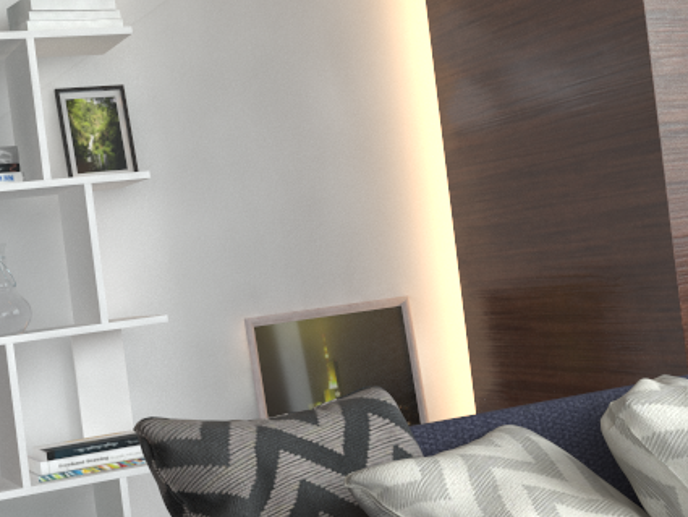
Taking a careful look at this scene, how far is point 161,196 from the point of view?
390cm

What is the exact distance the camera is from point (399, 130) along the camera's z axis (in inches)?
165

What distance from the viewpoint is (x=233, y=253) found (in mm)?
3971

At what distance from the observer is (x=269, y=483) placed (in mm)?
1520

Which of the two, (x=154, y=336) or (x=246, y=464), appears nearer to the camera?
(x=246, y=464)

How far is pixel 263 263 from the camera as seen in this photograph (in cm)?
400

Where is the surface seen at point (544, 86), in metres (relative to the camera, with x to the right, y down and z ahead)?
(0.50, -0.43, 3.56)

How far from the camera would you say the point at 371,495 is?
4.93 ft

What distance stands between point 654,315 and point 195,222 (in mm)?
1334

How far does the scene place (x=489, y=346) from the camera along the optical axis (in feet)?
13.1

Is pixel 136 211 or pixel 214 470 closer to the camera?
pixel 214 470

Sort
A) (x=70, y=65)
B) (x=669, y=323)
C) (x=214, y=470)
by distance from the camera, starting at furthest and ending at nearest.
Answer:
1. (x=70, y=65)
2. (x=669, y=323)
3. (x=214, y=470)

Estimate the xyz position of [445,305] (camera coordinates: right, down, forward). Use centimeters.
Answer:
(30, 14, 422)

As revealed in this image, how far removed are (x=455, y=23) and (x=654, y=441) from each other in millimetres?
2506

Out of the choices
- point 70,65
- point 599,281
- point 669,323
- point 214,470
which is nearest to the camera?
point 214,470

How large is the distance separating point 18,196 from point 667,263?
1.64 meters

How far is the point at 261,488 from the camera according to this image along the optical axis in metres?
1.51

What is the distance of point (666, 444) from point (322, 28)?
269 centimetres

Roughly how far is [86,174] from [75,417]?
63cm

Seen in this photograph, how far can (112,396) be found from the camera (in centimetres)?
379

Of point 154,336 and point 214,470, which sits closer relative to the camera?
point 214,470

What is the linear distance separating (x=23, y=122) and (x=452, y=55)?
118 cm

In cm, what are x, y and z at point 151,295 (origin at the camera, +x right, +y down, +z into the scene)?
(-51, 10, 387)
